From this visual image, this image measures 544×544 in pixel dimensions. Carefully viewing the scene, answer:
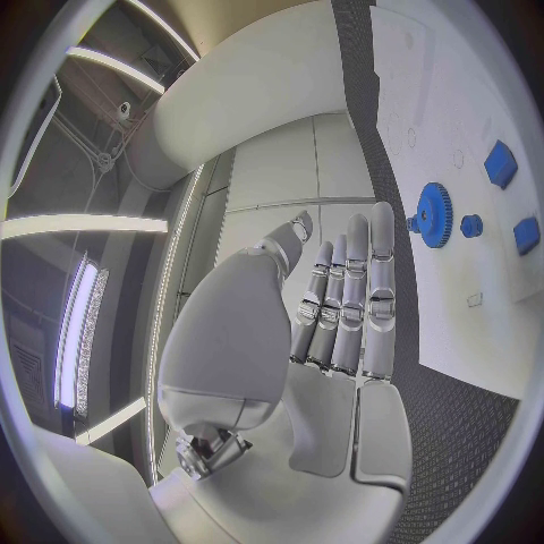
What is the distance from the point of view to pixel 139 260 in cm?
124.2

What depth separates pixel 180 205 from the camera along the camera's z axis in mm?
1363

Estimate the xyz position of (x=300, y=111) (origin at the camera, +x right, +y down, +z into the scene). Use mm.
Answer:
(205, -1014, 920)

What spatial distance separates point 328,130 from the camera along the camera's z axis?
3.656ft

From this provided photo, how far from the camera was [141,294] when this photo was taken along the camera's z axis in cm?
127.8

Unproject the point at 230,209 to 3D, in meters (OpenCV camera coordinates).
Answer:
(-0.399, -0.472, 1.304)

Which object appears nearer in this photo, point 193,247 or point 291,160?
point 291,160

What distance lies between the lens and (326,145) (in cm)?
108.7

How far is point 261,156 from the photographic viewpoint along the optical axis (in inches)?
51.65

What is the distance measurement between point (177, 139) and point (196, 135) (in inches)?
7.85

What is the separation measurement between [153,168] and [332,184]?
176.8cm

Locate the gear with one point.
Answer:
(432,213)

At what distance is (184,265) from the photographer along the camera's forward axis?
1.660 meters

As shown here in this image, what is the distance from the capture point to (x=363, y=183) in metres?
0.932

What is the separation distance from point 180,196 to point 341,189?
5.093ft

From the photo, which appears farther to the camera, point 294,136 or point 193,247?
point 193,247

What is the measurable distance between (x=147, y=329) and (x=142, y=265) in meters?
0.549
